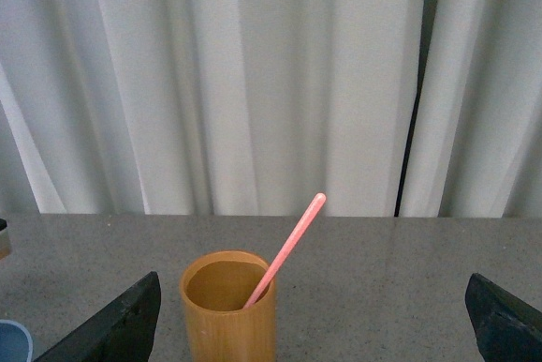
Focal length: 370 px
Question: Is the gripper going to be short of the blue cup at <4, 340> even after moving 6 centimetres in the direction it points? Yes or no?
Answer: yes

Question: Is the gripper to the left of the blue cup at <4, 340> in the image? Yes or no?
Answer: no

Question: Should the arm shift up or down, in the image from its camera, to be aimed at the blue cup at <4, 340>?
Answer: Nudge it down.

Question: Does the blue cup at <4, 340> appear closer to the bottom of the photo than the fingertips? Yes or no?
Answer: Yes.

